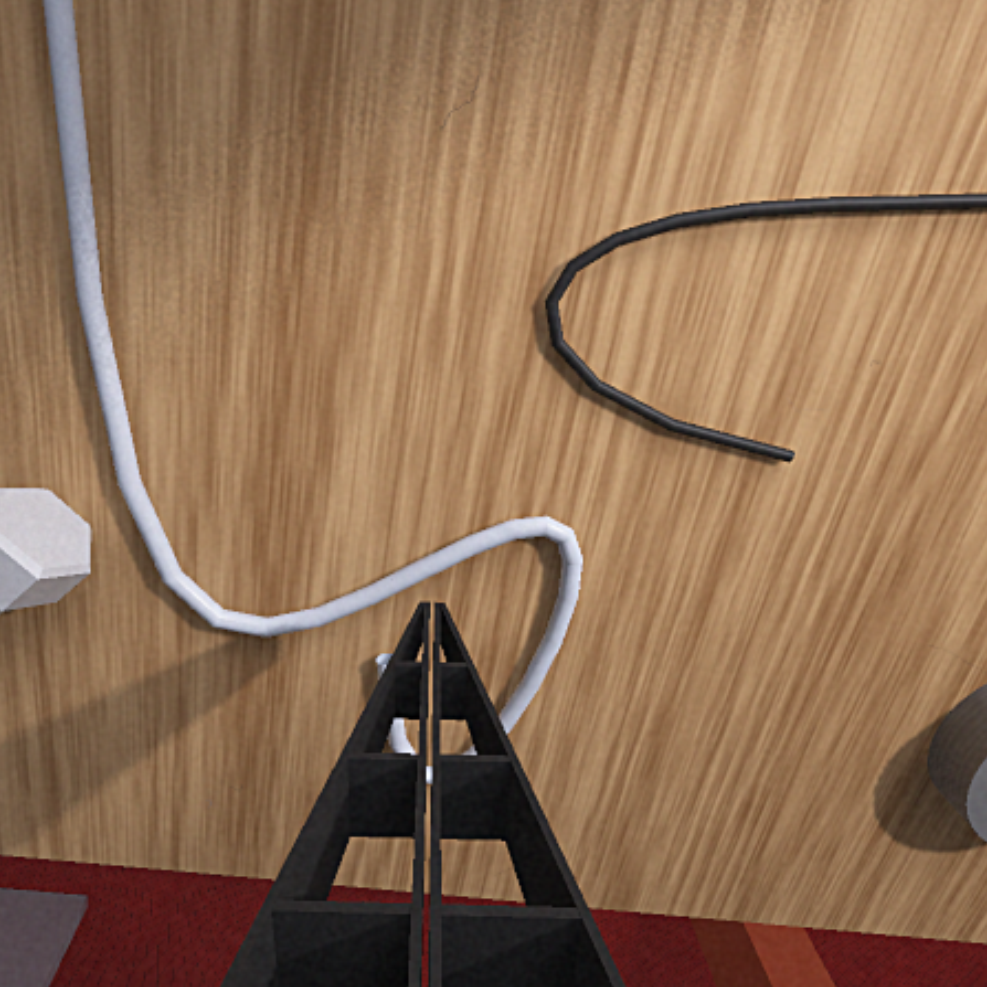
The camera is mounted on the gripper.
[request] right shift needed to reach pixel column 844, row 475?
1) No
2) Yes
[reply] 2
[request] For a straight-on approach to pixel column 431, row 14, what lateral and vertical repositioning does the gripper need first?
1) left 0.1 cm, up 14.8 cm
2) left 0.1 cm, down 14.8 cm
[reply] 1
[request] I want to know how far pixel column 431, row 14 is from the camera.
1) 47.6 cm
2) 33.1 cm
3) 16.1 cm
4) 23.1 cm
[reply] 3
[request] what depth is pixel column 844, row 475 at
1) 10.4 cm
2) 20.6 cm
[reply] 2
